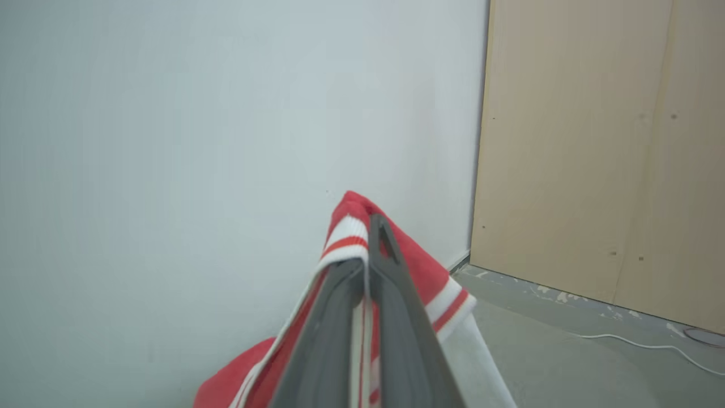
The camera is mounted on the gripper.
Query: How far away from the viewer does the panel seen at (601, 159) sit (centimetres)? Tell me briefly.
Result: The camera sees the panel seen at (601, 159) at a depth of 92.1 centimetres.
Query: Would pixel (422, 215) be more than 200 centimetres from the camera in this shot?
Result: No.
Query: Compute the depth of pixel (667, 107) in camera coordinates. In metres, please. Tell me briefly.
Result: The distance between the lens and pixel (667, 107) is 0.790 metres.
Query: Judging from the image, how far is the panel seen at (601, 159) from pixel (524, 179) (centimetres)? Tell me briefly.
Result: The vector from the panel seen at (601, 159) to pixel (524, 179) has a length of 25.5 centimetres.
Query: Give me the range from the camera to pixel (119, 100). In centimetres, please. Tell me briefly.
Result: Along the camera's viewing axis, pixel (119, 100) is 37.2 centimetres out.
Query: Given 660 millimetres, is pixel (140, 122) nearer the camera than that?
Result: Yes.
